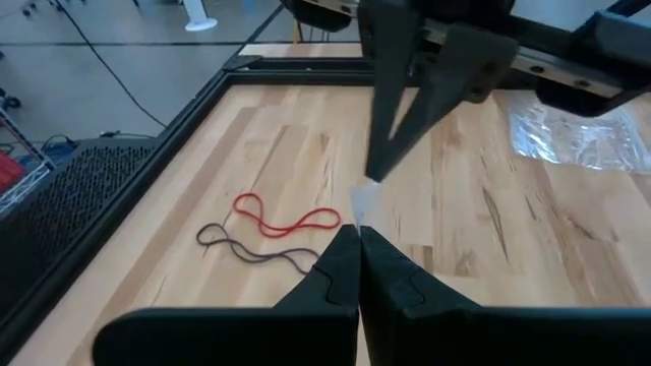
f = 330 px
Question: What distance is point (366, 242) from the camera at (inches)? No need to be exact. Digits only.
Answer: 4

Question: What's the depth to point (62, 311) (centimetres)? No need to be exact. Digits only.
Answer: 32

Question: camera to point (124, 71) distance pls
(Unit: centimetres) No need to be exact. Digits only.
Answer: 270

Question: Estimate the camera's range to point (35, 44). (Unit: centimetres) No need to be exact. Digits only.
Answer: 337

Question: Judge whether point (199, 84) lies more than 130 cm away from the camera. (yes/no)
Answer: yes

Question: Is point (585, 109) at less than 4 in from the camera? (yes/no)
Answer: no

